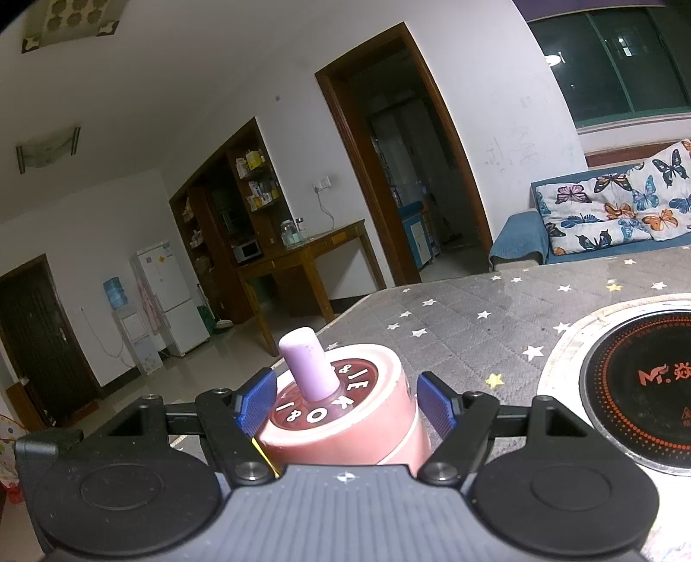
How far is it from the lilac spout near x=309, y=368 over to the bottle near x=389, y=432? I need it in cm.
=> 4
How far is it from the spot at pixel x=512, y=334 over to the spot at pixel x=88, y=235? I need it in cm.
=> 469
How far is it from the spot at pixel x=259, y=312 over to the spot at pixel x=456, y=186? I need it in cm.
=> 305
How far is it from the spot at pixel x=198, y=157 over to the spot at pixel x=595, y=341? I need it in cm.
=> 413
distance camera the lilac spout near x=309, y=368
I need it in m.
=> 0.12
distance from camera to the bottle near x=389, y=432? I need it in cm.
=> 10
